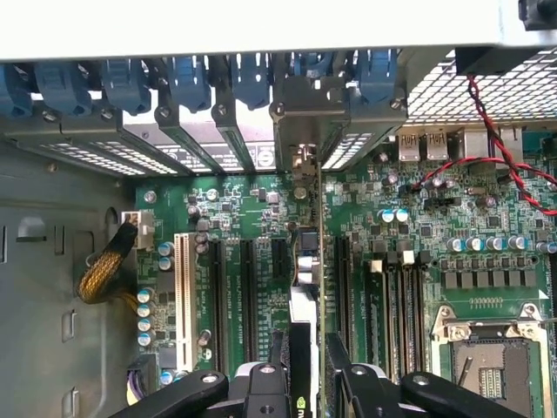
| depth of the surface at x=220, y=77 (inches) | 4.6 |
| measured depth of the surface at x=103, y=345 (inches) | 7.8 |
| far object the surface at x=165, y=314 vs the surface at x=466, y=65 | surface at x=165, y=314 |
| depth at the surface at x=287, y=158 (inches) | 7.2 |
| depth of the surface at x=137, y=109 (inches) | 4.5 |
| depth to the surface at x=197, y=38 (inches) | 3.1 |
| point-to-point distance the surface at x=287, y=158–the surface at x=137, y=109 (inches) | 3.4 |
